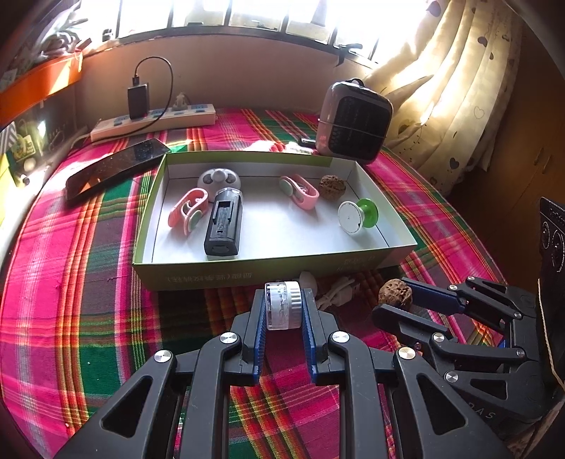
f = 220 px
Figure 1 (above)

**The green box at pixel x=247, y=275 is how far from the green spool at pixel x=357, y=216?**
~12.4 cm

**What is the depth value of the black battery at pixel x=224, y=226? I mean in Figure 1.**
Roughly 16.7 cm from the viewpoint.

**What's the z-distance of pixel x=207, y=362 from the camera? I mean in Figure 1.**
Somewhere near 6.4 cm.

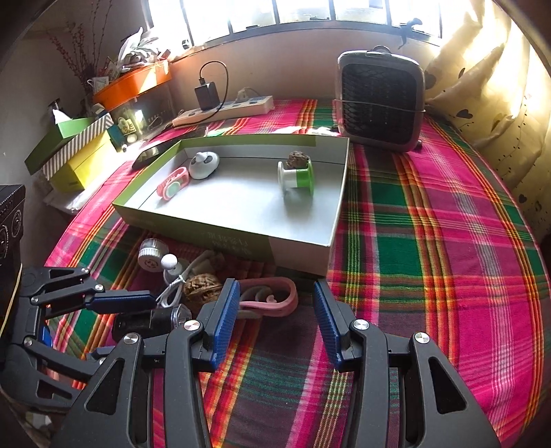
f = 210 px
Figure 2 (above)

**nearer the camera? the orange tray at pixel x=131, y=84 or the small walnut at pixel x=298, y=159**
The small walnut is nearer the lens.

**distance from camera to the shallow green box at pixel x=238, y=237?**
13.9 cm, roughly.

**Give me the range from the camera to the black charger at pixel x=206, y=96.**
40.4 cm or so.

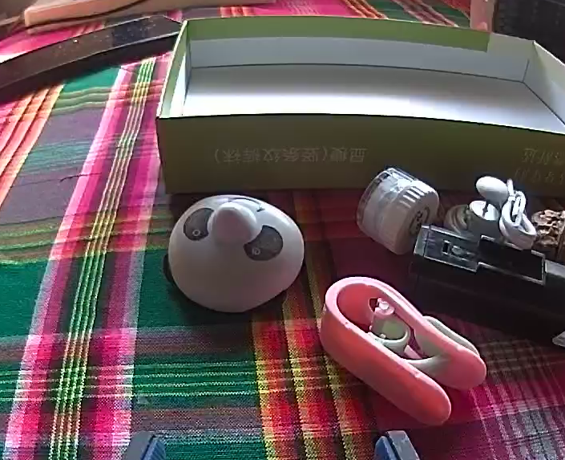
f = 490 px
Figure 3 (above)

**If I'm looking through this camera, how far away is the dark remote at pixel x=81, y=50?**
Somewhere near 32.8 cm.

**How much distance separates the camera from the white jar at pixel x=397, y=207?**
16.2 cm, roughly.

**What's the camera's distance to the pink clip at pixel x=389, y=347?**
Its depth is about 12.9 cm.

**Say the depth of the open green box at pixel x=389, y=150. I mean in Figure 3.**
The camera is 19.2 cm from the open green box at pixel x=389, y=150.

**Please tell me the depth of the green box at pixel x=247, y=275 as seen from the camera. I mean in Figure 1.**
Roughly 14.6 cm.

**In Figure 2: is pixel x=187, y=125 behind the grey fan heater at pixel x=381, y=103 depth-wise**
Yes.

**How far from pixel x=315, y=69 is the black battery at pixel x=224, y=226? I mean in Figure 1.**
It's about 52.6 cm.

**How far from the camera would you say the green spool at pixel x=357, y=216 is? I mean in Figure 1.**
Maybe 20.6 cm.

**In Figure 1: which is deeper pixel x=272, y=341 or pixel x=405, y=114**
It's pixel x=405, y=114.

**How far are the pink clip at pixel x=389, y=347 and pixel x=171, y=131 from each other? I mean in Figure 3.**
11.1 cm or so.

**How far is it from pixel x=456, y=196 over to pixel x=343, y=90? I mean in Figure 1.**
Looks like 88.7 cm.

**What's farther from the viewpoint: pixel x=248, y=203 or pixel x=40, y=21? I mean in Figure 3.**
Probably pixel x=40, y=21.

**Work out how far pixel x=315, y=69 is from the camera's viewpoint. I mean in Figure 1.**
It's roughly 43.5 cm from the lens.

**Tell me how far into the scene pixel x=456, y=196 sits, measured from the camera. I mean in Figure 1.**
76.3 cm.

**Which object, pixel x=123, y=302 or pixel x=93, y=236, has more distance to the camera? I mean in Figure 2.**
That's pixel x=93, y=236.

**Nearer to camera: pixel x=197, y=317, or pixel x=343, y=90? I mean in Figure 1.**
Pixel x=197, y=317 is nearer.

